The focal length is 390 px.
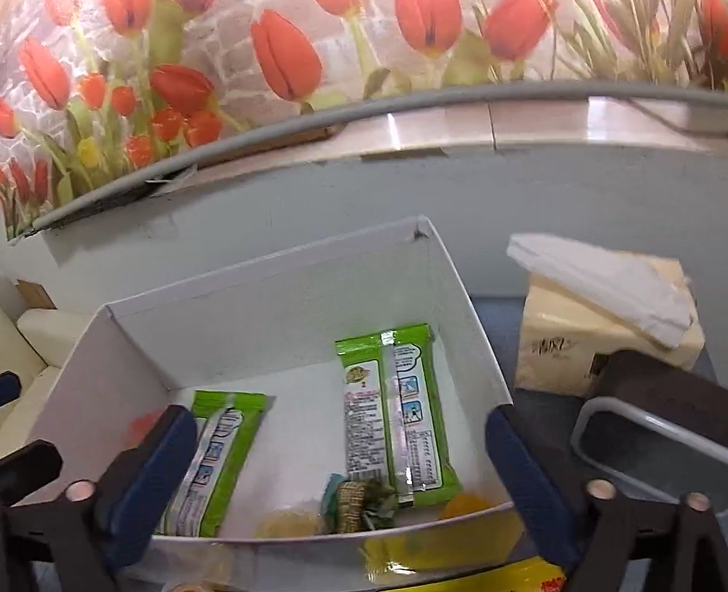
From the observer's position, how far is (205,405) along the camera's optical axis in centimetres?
31.1

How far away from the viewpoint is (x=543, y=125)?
14.17 inches

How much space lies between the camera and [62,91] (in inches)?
13.96

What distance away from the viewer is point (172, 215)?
20.32 inches

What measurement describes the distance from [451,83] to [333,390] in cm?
29.6

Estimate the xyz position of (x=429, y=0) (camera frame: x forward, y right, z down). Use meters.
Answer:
(0.263, 0.063, -0.258)

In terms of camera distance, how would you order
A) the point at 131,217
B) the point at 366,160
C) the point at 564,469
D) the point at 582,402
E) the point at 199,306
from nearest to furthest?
1. the point at 564,469
2. the point at 582,402
3. the point at 199,306
4. the point at 366,160
5. the point at 131,217

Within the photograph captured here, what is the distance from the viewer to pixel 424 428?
0.817ft

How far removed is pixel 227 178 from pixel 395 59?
260mm

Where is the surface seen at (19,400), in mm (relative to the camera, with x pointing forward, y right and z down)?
(800, -1058, 321)

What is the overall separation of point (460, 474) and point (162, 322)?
0.864 feet

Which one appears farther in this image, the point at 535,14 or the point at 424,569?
the point at 535,14

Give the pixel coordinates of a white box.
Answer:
(249, 321)

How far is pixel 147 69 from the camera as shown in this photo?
13.20 inches

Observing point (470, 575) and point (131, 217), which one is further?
point (131, 217)

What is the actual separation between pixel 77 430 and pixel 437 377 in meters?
0.28

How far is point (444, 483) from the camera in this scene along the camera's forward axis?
21.9 centimetres

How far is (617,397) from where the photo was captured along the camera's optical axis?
17.5 centimetres
